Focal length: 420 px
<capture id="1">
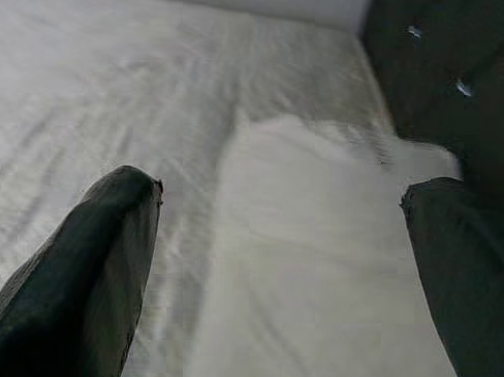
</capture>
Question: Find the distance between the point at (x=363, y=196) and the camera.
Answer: Estimated at 434 millimeters.

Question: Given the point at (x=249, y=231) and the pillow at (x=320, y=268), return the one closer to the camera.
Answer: The pillow at (x=320, y=268), it seems.

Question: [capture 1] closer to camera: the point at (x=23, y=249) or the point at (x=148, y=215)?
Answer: The point at (x=148, y=215) is the nearer one.

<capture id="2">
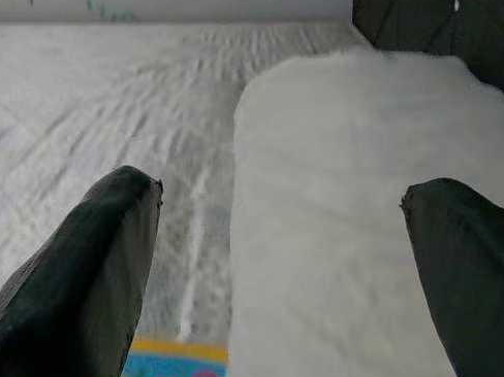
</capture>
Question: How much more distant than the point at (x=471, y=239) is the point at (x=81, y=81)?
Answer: Close to 800 millimeters.

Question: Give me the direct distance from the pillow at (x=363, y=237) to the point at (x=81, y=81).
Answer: Just about 797 millimeters.

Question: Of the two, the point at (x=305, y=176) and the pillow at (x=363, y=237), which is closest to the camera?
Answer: I'd say the pillow at (x=363, y=237).

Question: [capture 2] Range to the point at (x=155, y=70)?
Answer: Depth: 933 millimeters.

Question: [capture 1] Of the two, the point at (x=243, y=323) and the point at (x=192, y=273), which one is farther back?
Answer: The point at (x=192, y=273) sits farther back.

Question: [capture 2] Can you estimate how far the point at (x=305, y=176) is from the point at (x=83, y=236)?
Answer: About 255 millimeters, straight-line.

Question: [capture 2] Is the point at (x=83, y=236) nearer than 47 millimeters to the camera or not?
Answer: no

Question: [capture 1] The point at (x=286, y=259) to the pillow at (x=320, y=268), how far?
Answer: Best guess: 32 millimeters.

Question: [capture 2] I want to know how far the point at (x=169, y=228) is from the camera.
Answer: Looks like 488 millimeters.

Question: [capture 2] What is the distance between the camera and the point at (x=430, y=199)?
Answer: Around 93 millimeters.

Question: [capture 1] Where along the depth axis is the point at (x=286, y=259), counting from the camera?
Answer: 376 millimeters, roughly.

